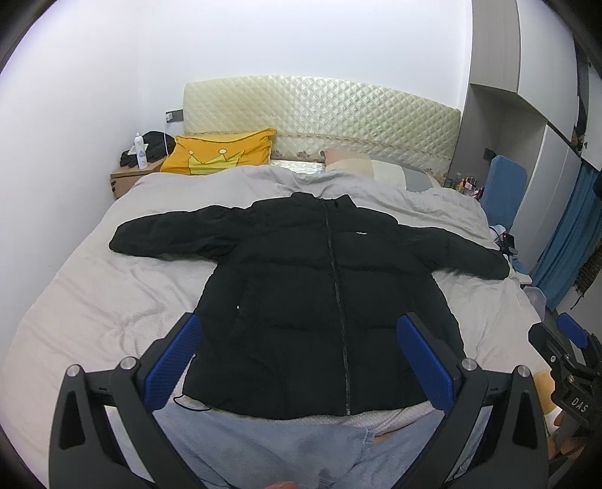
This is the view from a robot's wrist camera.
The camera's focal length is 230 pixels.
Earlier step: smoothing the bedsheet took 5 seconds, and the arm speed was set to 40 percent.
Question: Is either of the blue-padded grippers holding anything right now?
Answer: No, the blue-padded grippers in the foreground are open and empty.

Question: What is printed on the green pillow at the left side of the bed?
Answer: The pillow at the left is yellow, not green, and it has a crown on it.

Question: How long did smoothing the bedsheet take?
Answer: 5 seconds

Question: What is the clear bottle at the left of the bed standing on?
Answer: The wooden nightstand

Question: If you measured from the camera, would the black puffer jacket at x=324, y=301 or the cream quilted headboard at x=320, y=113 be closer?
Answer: the black puffer jacket

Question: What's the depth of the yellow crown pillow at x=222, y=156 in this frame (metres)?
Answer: about 1.078 m

